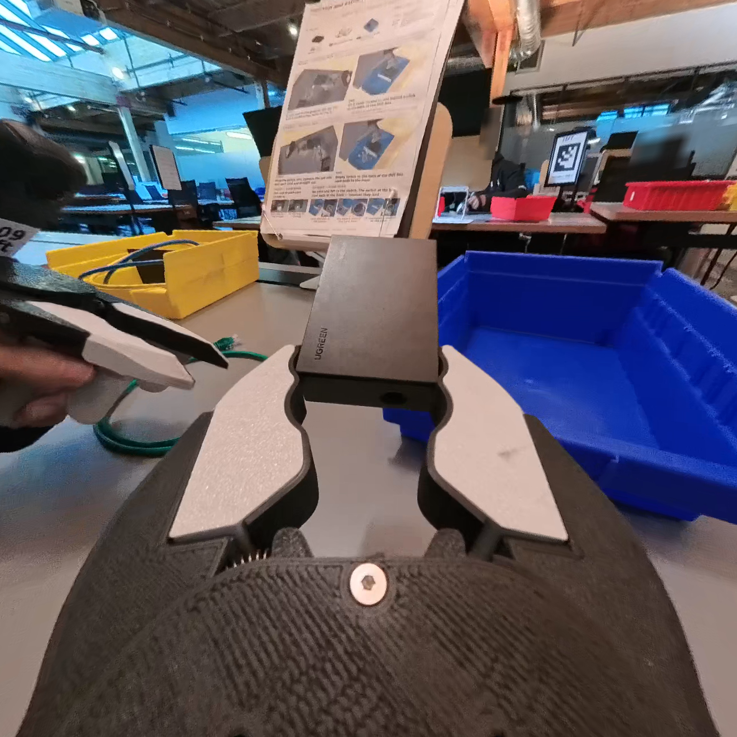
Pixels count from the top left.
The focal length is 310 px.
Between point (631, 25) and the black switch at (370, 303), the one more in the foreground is the black switch at (370, 303).
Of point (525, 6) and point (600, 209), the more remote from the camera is point (525, 6).
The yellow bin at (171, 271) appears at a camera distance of 18.1 in.
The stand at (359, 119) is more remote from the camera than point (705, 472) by 14.3 in.
